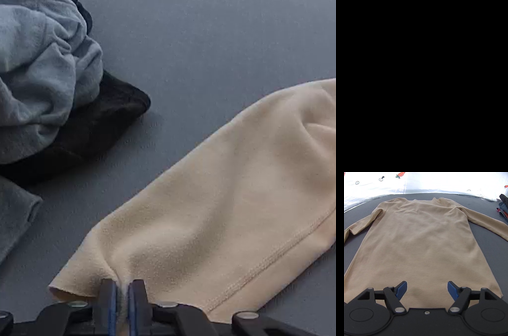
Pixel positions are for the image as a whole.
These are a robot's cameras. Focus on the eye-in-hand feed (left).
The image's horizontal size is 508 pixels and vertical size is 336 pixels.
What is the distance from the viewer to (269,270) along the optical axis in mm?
179

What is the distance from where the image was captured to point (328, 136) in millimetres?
227

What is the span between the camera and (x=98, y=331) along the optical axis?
92mm

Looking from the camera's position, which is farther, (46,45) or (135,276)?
(46,45)

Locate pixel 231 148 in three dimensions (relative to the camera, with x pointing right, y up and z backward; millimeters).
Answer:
(39, 12, -224)

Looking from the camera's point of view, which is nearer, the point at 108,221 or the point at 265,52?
the point at 108,221

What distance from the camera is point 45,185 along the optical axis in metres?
0.21

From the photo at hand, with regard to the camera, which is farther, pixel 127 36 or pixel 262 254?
pixel 127 36

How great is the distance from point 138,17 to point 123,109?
0.17 metres

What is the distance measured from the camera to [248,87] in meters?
0.28

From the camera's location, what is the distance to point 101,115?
221mm

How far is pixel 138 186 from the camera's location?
21.7 centimetres

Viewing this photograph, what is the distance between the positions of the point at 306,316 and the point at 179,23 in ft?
0.94

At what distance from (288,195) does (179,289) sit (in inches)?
3.42

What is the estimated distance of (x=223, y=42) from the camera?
0.33 metres

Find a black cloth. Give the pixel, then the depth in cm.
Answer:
(103,123), 22.4 cm

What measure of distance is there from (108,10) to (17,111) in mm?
228

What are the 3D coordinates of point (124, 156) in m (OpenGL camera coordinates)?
(-0.028, 0.008, -0.233)
